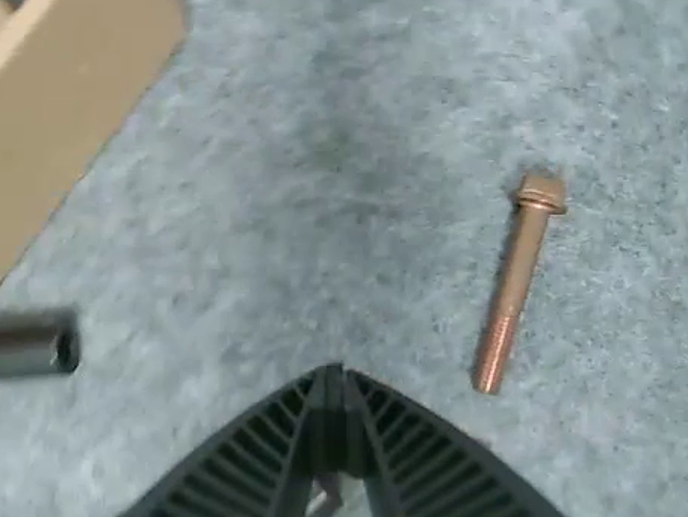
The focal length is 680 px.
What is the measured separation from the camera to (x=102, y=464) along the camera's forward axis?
24.1 cm

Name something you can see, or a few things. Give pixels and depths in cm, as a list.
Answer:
- box wall (26, 133): 21.3 cm
- loose copper bolt (516, 286): 22.9 cm
- black sleeve (17, 348): 23.4 cm

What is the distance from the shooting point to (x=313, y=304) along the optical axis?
24.2cm

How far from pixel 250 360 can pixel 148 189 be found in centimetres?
7.3

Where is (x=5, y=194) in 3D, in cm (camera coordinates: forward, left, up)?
(22.3, 10.7, 2.0)

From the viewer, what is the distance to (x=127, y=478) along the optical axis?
0.240m

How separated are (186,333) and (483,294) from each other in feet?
0.347

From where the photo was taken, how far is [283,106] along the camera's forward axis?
0.835 ft

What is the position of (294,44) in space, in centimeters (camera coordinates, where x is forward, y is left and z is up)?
(25.8, 1.8, 8.0)

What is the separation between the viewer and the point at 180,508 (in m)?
0.093

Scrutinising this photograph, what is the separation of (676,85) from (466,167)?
0.082m

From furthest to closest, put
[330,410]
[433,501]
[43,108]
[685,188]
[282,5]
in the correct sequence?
[282,5], [685,188], [43,108], [330,410], [433,501]

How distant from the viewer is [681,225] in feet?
0.769

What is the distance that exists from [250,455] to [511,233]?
15.9 cm

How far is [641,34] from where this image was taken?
24.6 centimetres

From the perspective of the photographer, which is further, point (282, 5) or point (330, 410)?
point (282, 5)

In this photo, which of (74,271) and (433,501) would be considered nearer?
(433,501)

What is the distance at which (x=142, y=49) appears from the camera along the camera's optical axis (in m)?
0.235
